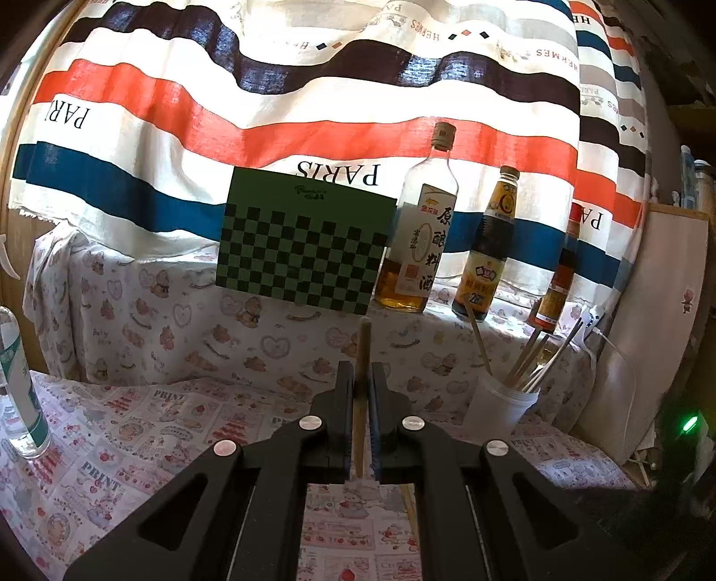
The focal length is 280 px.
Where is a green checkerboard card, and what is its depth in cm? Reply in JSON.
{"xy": [304, 250], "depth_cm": 27.4}
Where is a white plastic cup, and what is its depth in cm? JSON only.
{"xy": [501, 411], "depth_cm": 30.0}
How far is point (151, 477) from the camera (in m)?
0.16
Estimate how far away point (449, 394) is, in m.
0.38
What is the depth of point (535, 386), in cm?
31.2
